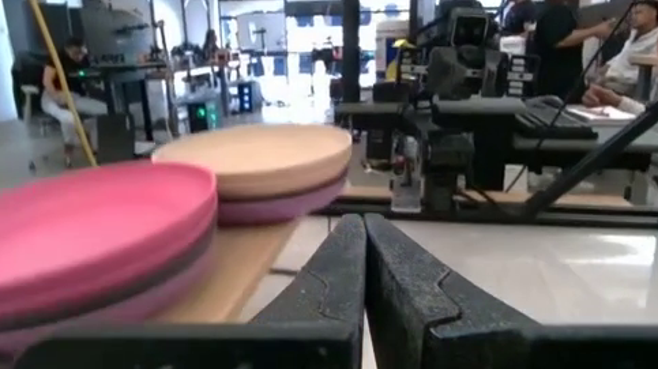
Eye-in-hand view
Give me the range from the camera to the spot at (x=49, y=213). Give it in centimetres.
32.3
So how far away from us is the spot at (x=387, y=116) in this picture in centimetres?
105.6
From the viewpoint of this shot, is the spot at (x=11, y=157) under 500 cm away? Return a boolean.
true
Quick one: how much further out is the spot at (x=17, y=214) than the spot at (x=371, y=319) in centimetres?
22.3
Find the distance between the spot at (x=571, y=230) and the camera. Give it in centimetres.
69.8
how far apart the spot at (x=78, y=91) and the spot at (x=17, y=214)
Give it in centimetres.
408.6
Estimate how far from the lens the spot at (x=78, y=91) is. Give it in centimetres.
378.9
